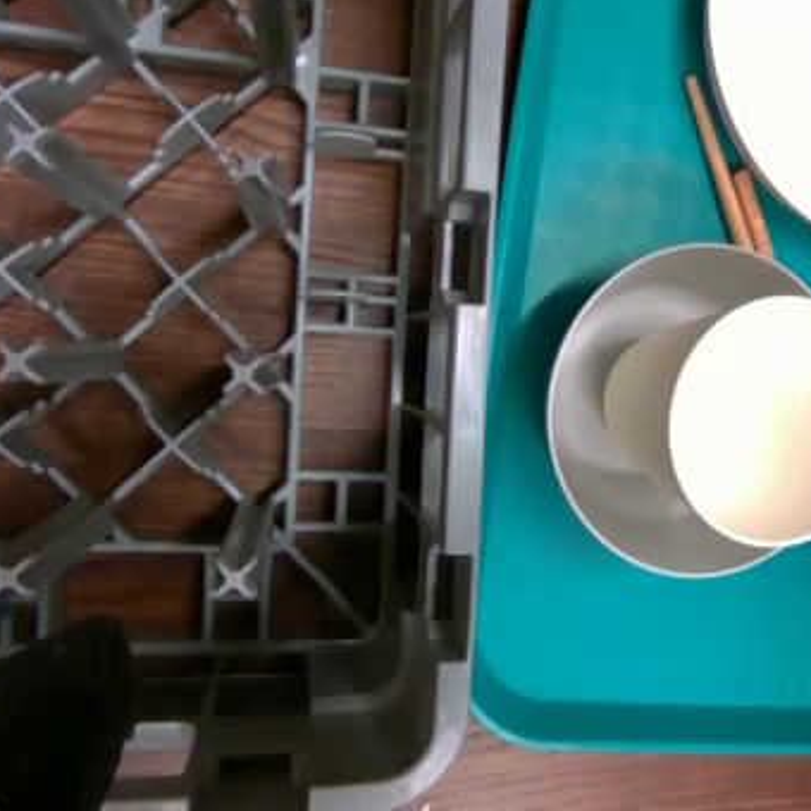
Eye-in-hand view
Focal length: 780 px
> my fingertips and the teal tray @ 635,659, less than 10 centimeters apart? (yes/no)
No.
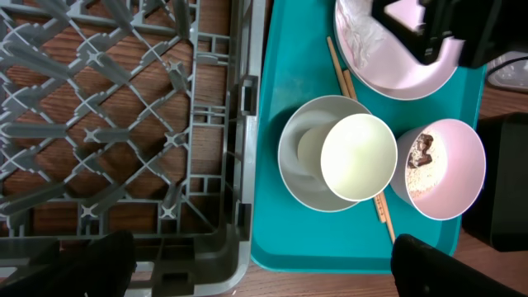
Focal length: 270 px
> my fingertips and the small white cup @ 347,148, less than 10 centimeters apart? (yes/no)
No.
